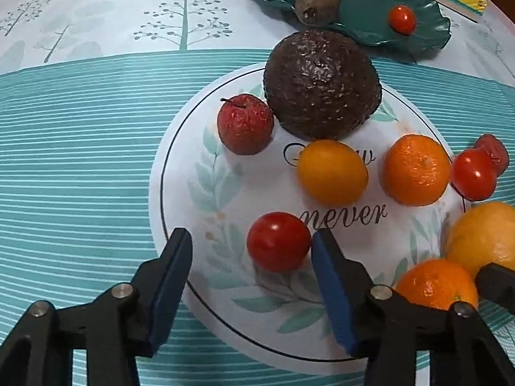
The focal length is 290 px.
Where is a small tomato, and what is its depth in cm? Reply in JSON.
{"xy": [279, 240], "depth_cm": 11.6}
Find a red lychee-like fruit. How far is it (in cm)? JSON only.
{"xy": [244, 124], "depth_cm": 14.6}
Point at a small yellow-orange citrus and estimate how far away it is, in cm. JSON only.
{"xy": [332, 171], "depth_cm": 13.2}
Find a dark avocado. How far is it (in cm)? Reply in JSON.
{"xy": [321, 85], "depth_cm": 13.3}
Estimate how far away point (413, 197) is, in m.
0.14
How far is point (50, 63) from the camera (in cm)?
19.9
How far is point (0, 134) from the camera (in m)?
0.16
